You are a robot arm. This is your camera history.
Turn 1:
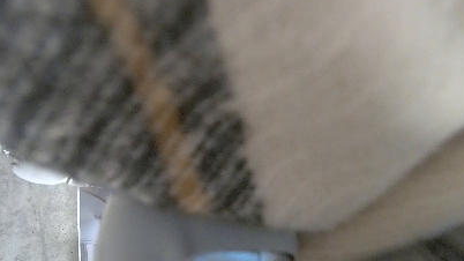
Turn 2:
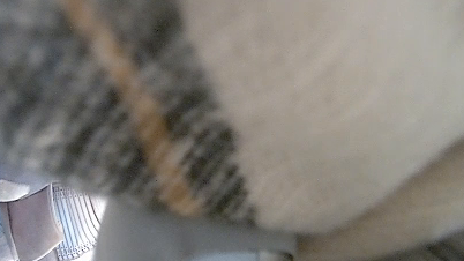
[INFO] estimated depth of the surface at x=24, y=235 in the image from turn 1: 747 millimeters
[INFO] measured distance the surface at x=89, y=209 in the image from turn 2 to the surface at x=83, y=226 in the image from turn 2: 47 millimeters
